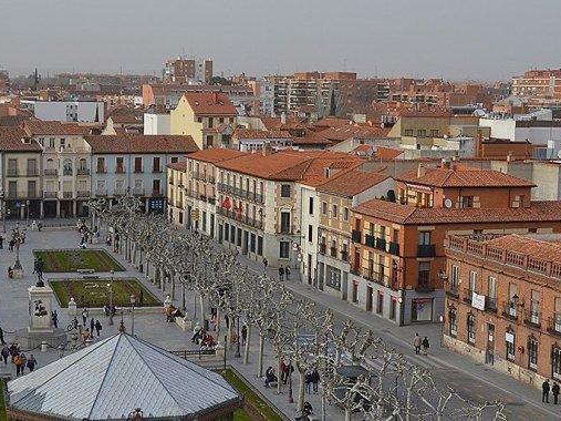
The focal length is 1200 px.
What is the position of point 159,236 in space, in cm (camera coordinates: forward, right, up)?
(7726, -774, -167)

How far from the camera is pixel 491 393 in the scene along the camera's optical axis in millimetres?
48091

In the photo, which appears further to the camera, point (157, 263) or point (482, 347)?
point (157, 263)

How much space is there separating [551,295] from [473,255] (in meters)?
7.11

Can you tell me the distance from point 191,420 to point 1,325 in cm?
3696

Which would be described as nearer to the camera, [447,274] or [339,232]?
[447,274]

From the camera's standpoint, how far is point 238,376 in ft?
167

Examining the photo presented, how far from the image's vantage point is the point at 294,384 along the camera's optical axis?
163ft

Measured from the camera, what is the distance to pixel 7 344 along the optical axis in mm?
56694

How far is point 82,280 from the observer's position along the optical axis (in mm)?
76540

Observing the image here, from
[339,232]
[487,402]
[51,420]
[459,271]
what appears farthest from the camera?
[339,232]

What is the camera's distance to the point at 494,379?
166ft

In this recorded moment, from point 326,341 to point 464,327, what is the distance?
11455mm

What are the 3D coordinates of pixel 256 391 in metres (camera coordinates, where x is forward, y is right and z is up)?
(48.37, -0.98, -7.27)

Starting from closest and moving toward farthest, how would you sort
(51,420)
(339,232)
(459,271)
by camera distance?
1. (51,420)
2. (459,271)
3. (339,232)

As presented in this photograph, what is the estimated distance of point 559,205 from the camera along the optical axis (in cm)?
6680

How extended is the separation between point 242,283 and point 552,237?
16.9 m

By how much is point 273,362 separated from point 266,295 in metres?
3.69

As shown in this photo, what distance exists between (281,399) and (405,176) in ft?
82.6

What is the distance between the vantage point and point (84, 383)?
27.4 m

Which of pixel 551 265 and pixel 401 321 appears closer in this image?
pixel 551 265

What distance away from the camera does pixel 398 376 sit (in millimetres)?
48315

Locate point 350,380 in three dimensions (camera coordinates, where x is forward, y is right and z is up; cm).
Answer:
(4555, 264, -642)
